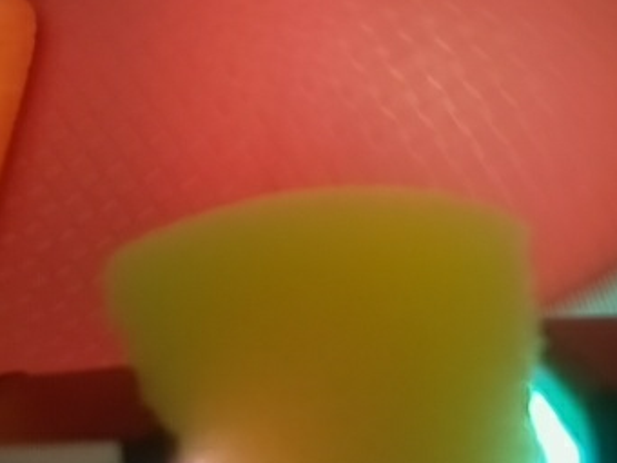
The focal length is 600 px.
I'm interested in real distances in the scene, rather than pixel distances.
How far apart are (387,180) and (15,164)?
0.111 metres

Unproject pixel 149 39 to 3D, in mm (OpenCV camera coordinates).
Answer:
(-47, -56, 176)

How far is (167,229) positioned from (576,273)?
0.128 m

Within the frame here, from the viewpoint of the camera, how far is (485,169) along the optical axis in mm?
179

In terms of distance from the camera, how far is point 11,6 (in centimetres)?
16.0

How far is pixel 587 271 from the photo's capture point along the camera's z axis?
182 mm

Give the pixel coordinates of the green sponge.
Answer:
(323,385)

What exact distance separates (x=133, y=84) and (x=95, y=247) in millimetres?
51

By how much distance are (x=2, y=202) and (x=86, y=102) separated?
4.0cm

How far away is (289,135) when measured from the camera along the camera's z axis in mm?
179

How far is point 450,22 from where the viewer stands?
0.171 meters

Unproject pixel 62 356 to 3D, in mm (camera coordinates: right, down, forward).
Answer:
(-77, 39, 195)

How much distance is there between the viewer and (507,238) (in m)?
0.182

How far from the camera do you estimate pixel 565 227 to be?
0.592 feet

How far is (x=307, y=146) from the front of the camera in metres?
0.179
